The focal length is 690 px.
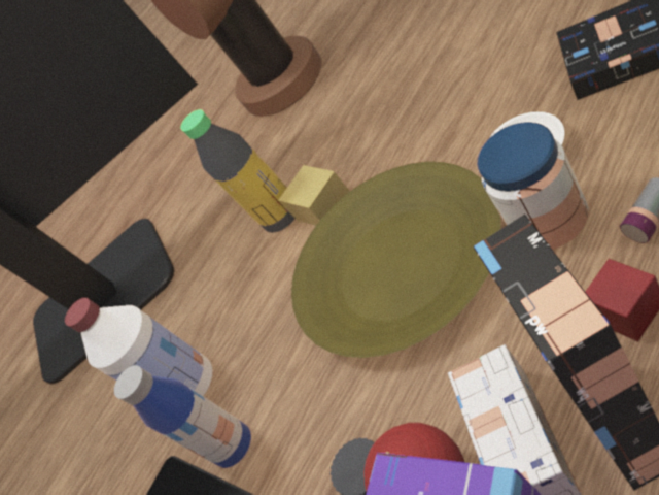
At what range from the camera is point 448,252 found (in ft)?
2.17

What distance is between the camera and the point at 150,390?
0.58 metres

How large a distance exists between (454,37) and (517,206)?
1.271ft

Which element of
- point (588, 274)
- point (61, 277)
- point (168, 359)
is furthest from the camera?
point (61, 277)

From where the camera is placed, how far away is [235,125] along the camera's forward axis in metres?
1.04

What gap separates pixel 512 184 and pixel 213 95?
2.311ft

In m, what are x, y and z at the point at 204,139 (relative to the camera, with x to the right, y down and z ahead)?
(-0.133, -0.115, 0.742)

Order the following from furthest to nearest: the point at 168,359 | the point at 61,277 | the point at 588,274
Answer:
the point at 61,277 → the point at 168,359 → the point at 588,274

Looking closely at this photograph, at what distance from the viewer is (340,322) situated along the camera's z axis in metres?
0.68

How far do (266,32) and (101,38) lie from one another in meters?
0.24

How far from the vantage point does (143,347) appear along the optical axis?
67.5 cm

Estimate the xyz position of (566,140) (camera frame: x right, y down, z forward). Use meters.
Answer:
(0.235, -0.105, 0.669)

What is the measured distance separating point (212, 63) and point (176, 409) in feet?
2.51

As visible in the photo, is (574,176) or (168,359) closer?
(574,176)

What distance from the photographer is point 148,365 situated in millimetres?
683

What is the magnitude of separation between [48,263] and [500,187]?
1.889ft

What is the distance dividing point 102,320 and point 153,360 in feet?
0.21

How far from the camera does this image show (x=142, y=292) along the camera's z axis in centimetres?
89.0

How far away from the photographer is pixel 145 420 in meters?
0.60

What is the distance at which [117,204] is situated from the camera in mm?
1085

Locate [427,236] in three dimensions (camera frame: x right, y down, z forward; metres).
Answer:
(0.099, -0.011, 0.689)

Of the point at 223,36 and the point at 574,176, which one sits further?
the point at 223,36

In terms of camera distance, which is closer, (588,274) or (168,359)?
(588,274)
